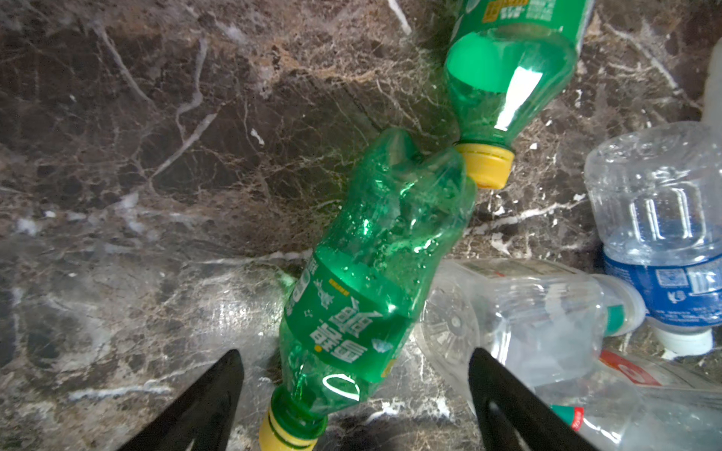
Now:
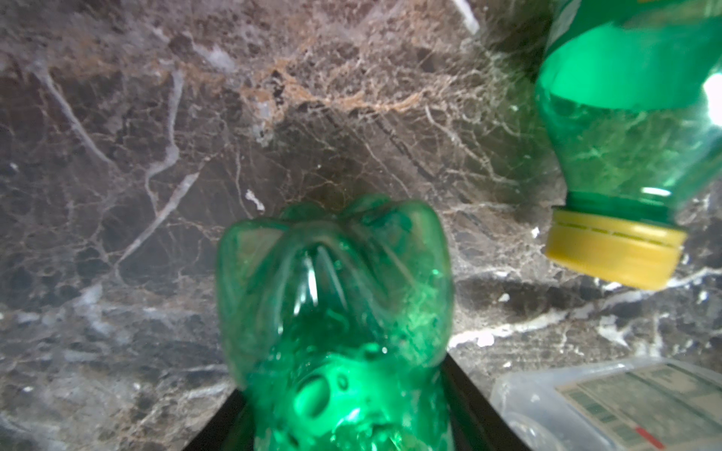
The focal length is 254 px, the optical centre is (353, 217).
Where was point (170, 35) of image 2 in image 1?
[199, 13]
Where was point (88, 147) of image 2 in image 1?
[133, 88]
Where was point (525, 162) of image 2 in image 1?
[442, 124]
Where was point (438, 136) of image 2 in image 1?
[385, 101]
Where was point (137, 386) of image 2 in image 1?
[162, 274]
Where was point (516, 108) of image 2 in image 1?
[435, 87]
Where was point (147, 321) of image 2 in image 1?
[173, 223]
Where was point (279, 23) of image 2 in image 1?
[278, 13]
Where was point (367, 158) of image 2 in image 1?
[337, 112]
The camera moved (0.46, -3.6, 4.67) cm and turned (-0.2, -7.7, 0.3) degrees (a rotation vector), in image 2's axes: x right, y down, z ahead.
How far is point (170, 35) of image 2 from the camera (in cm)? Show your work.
Same point in image 1: (199, 13)
Lens distortion: small, but non-square pixels can throw off triangulation
Depth ≈ 9.1 cm
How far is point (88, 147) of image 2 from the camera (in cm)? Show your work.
Same point in image 1: (133, 88)
Lens distortion: small, but non-square pixels can throw off triangulation
Depth ≈ 9.2 cm
